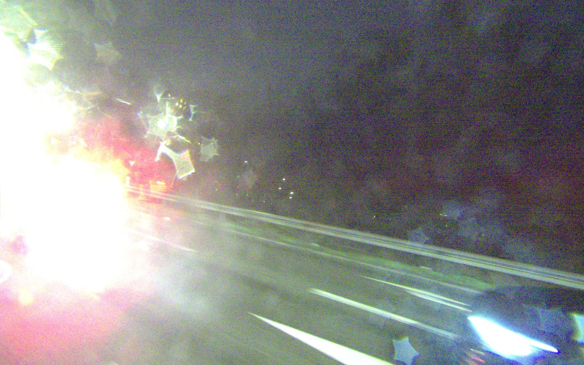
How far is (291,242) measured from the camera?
9.69 meters

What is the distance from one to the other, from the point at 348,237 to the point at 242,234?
147 inches

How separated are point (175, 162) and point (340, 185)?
20921mm

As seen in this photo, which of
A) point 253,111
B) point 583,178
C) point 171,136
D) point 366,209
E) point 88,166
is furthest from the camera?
point 171,136

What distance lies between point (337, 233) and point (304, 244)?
1.12m

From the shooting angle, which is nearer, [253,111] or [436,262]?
[253,111]

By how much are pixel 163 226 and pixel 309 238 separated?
468 cm

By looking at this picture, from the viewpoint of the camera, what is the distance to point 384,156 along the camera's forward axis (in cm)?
1464

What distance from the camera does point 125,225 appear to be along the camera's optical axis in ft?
22.1

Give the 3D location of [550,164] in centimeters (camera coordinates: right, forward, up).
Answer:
(871, 1018, 85)

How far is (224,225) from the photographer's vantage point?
11.2 metres

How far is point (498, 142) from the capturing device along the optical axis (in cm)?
1340

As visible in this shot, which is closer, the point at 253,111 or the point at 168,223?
the point at 253,111

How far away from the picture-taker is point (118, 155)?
33928mm

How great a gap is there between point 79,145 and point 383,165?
1202cm

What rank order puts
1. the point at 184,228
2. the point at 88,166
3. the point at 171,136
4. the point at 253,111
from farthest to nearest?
the point at 171,136 → the point at 184,228 → the point at 88,166 → the point at 253,111

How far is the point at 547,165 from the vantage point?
1031cm

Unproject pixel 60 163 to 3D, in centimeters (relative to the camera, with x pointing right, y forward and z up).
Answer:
(-455, 586, 51)

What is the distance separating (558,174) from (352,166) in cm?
809

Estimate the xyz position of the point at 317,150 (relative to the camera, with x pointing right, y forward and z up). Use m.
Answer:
(2.39, 29.28, 3.78)

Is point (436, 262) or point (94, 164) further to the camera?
point (436, 262)

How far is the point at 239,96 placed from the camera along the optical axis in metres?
2.99

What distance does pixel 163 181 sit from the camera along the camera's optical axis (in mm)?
26513
